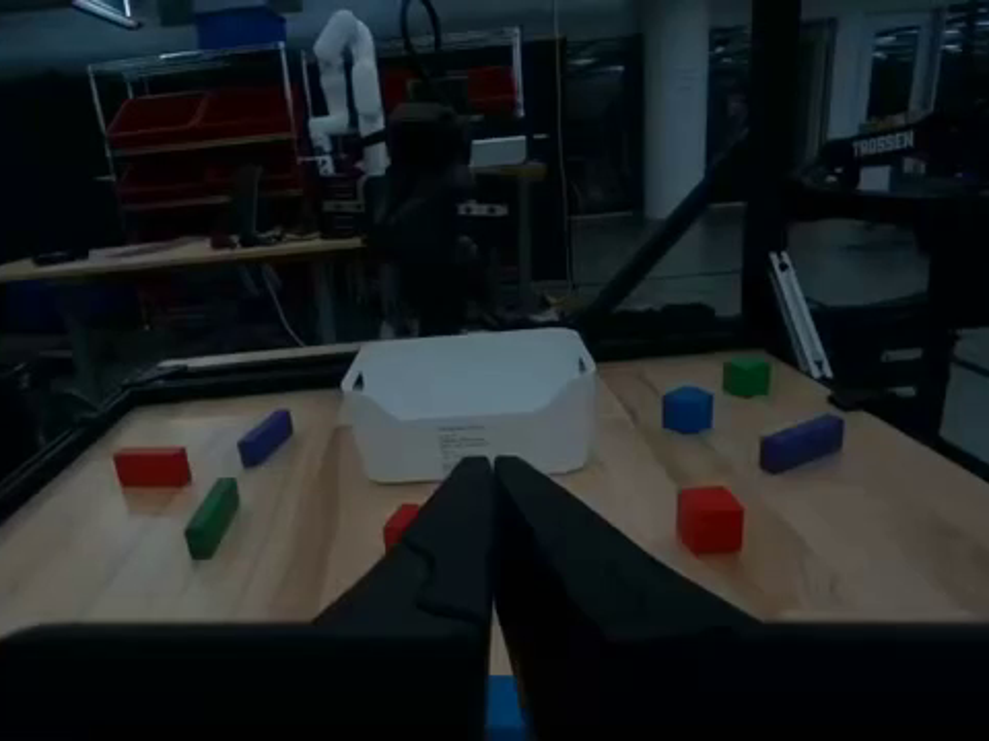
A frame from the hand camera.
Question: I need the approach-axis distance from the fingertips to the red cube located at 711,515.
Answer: 25.1 centimetres

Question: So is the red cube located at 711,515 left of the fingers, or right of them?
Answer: Right

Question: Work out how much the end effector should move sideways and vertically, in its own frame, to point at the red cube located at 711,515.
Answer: Right by 15.2 centimetres, down by 15.9 centimetres

